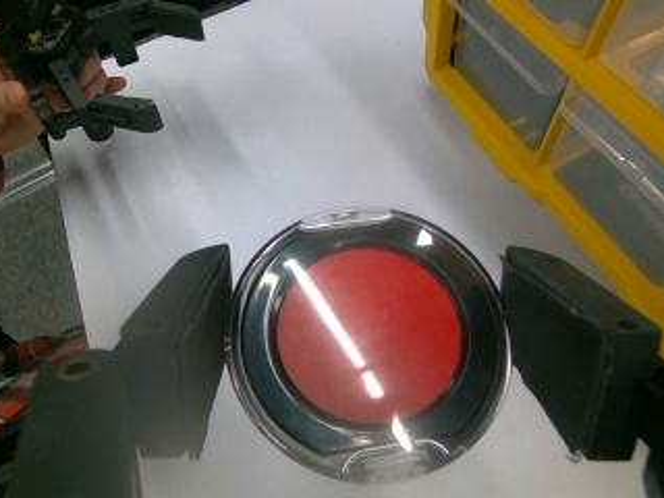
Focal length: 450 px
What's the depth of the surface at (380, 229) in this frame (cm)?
About 9.5cm.
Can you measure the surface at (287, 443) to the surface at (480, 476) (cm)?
Looks like 22.6cm.
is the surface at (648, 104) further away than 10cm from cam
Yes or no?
Yes.
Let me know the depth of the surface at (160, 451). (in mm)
The camera is 70mm from the surface at (160, 451).
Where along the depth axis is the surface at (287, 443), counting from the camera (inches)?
Roughly 3.4in.
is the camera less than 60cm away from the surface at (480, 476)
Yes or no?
Yes.
